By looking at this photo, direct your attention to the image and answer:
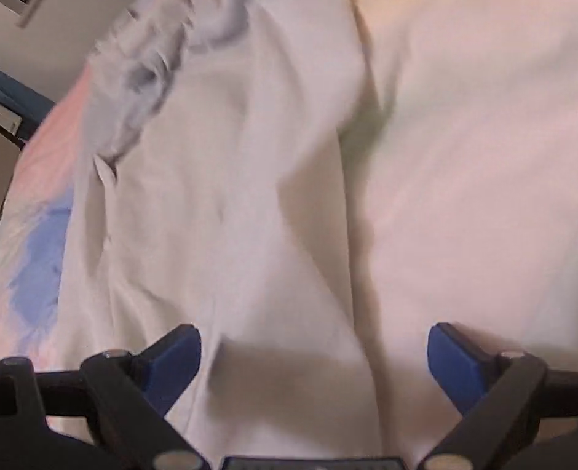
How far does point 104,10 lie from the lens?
169.6cm

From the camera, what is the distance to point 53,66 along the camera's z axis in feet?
5.938

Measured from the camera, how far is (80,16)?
1685mm

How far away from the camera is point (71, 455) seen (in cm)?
5.8

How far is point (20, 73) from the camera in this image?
5.912 feet

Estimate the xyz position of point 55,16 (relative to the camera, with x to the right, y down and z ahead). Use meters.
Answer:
(-1.031, -0.937, 1.652)

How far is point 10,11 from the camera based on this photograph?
62.16 inches

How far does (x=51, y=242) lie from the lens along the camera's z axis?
1.680 ft

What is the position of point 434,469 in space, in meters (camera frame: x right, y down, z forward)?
(0.021, 0.035, 0.059)

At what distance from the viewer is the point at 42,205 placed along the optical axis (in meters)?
0.594

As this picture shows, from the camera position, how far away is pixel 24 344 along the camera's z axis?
0.433 metres
